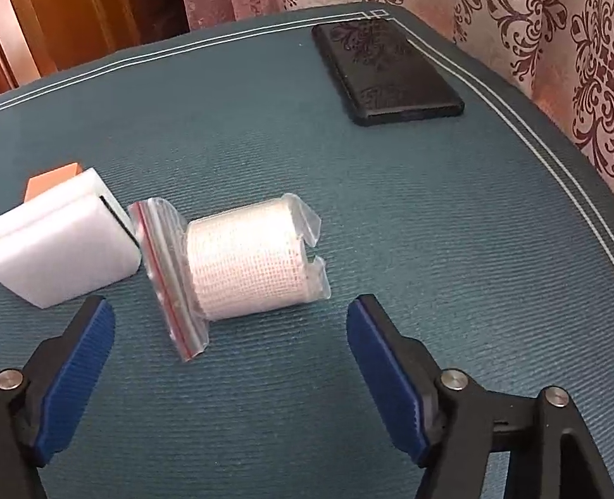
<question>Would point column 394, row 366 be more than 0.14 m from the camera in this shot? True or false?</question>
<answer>False</answer>
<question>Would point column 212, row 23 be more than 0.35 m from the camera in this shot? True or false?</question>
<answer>True</answer>
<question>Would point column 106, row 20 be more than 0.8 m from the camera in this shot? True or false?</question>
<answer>False</answer>
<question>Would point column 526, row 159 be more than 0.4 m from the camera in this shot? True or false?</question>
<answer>False</answer>
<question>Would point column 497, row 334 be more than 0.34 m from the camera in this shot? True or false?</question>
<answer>False</answer>
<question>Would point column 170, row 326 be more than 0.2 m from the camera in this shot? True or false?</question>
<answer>False</answer>
